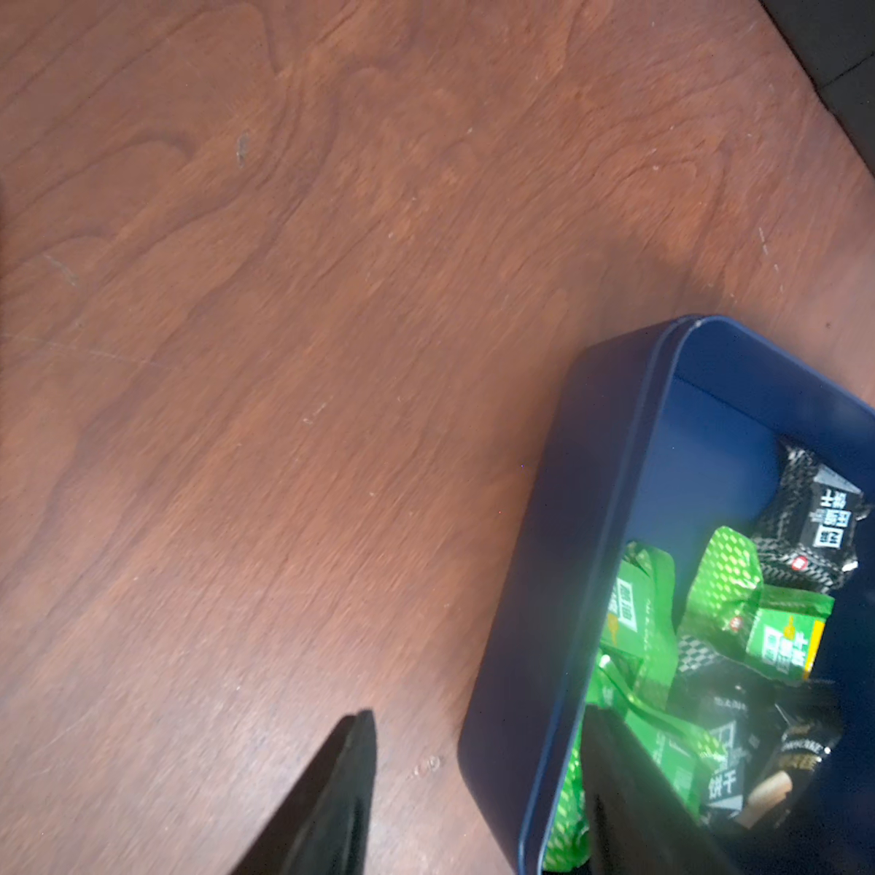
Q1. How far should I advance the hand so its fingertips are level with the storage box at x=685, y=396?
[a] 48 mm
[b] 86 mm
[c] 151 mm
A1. [c] 151 mm

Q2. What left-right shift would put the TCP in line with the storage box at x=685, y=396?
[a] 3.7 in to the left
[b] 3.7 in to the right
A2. [b] 3.7 in to the right

